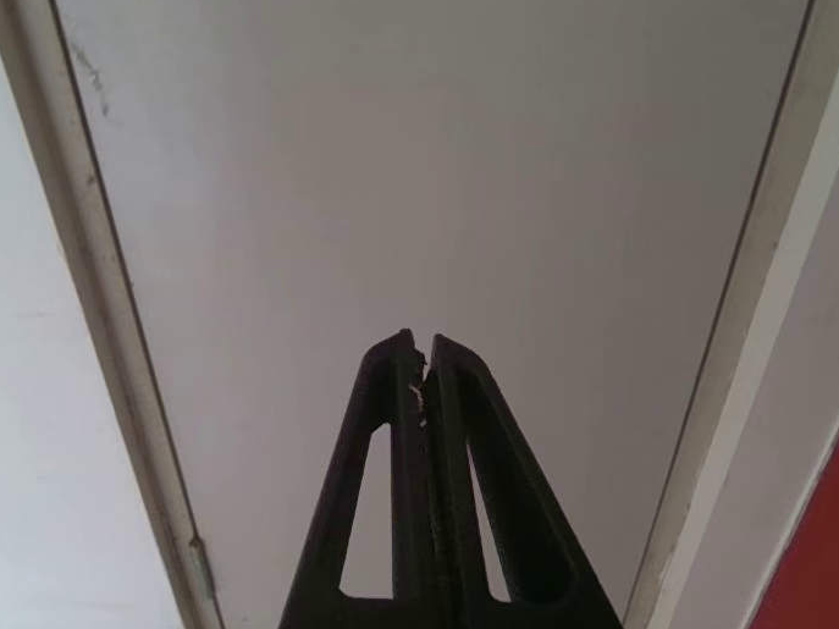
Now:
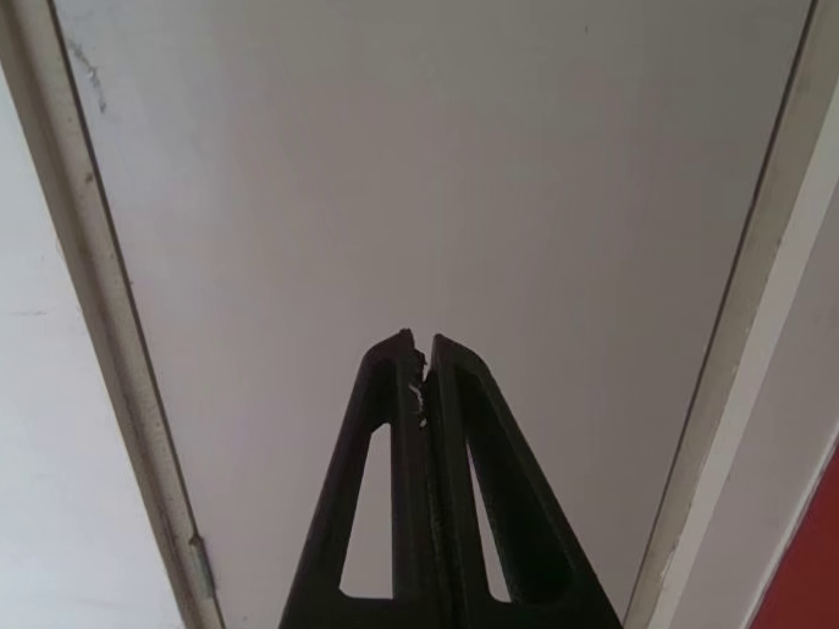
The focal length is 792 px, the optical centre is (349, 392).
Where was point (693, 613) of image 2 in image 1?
[691, 614]
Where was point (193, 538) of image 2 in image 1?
[193, 539]
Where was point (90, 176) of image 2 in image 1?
[92, 178]
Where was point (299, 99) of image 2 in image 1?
[300, 102]
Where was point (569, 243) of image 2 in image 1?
[568, 245]
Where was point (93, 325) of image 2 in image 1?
[94, 326]
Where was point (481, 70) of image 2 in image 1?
[480, 73]
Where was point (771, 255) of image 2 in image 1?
[768, 257]
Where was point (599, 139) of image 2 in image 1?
[597, 142]
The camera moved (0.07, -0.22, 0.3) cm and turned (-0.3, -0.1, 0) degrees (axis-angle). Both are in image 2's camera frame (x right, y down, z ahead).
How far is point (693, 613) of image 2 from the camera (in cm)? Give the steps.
In image 1: (691, 614)
Lens distortion: small
With the camera's turn undone = (691, 614) rotated by (0.3, 0.1, 0) degrees = (692, 610)
Disparity in y = 610 - 613 = -3 px, too small to triangulate
Depth ≈ 88.8 cm
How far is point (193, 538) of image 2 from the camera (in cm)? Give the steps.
In image 1: (193, 539)
Lens distortion: small
With the camera's turn undone = (193, 539) rotated by (0.3, 0.1, 0) degrees = (195, 535)
Disparity in y = 535 - 538 = -3 px, too small to triangulate
Depth ≈ 85.7 cm
